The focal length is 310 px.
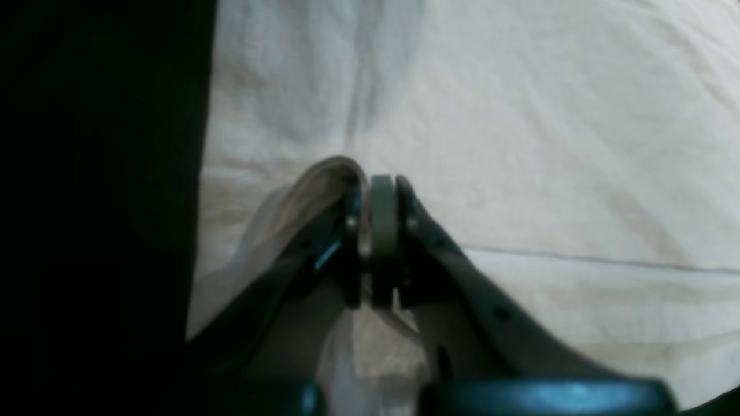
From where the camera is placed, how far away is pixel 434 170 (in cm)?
15.3

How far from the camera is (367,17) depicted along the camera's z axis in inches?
5.93

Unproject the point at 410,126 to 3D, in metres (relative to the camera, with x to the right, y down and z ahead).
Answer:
(0.017, -0.041, 0.152)

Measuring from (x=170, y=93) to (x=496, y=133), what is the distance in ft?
0.494

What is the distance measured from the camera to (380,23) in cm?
15.2

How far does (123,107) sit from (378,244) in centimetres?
11.5

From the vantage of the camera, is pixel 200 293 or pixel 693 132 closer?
pixel 200 293

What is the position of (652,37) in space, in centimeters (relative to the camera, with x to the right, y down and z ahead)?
(18.1, -11.4, 20.2)

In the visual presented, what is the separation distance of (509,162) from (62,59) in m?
0.198

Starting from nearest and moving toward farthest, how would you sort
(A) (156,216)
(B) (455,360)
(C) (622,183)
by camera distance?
1. (B) (455,360)
2. (A) (156,216)
3. (C) (622,183)

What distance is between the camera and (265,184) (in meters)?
0.133

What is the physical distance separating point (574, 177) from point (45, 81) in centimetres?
24.5

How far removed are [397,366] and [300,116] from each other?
0.120 metres

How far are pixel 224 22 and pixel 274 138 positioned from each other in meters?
0.054

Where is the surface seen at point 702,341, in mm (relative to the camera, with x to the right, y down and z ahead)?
(203, 81, 191)

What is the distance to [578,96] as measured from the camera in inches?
7.12

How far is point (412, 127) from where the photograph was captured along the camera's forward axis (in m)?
0.152

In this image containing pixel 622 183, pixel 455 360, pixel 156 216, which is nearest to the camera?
pixel 455 360

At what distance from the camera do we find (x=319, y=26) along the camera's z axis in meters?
0.144

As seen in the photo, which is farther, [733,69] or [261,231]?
[733,69]

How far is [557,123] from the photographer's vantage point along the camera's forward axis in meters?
0.175

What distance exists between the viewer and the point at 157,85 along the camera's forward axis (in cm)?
12.5

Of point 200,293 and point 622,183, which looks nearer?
point 200,293
